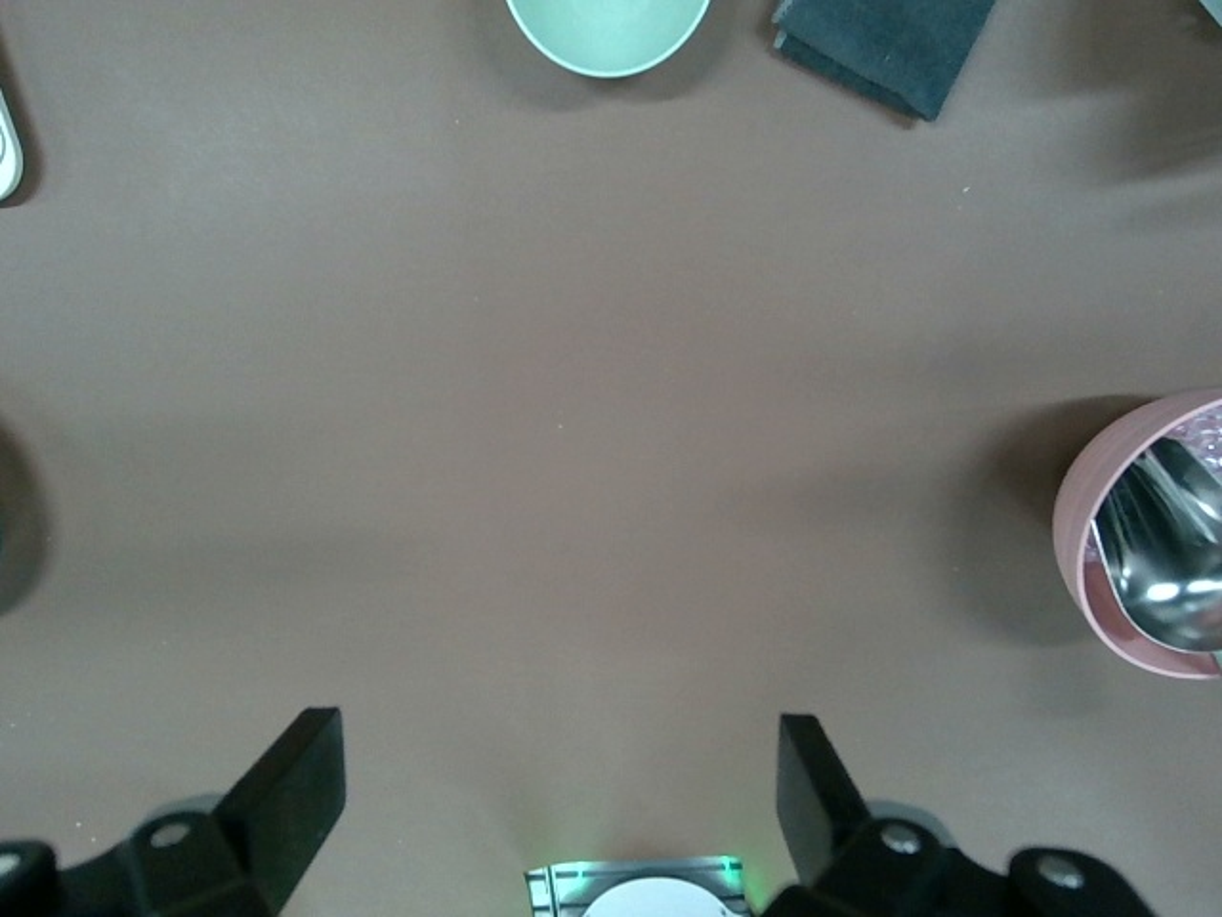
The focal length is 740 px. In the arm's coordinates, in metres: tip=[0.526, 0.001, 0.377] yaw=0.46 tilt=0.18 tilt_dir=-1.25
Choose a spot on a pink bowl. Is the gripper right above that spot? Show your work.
Pink bowl: at (1110, 453)
Going straight down, the gripper lands at: (608, 390)
Error right in the image ~ 0.319 m
Error up in the image ~ -0.029 m
Image right, in the arm's axes = (cos(yaw), sin(yaw)) = (cos(0.46), sin(0.46)) = (0.896, 0.444)
Image up, in the arm's axes = (-sin(yaw), cos(yaw)) = (-0.444, 0.896)
Move = error right * image right + error up * image up = 0.319 * (0.896, 0.444) + (-0.029) * (-0.444, 0.896) = (0.299, 0.116) m
New position = tip + move = (0.526, 0.001) + (0.299, 0.116) = (0.825, 0.117) m
Length of the move = sqrt(0.299**2 + 0.116**2) = 0.321 m
Lined up (within 0.02 m)? 0.321 >= 0.02, so no
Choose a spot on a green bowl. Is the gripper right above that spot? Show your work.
Green bowl: at (608, 39)
Going straight down, the gripper lands at: (608, 390)
Error right in the image ~ 0.003 m
Error up in the image ~ 0.220 m
Image right, in the arm's axes = (cos(yaw), sin(yaw)) = (cos(0.46), sin(0.46)) = (0.896, 0.444)
Image up, in the arm's axes = (-sin(yaw), cos(yaw)) = (-0.444, 0.896)
Move = error right * image right + error up * image up = 0.003 * (0.896, 0.444) + 0.220 * (-0.444, 0.896) = (-0.095, 0.198) m
New position = tip + move = (0.526, 0.001) + (-0.095, 0.198) = (0.431, 0.199) m
Length of the move = sqrt((-0.095)**2 + 0.198**2) = 0.220 m
Lined up (within 0.02 m)? 0.220 >= 0.02, so no
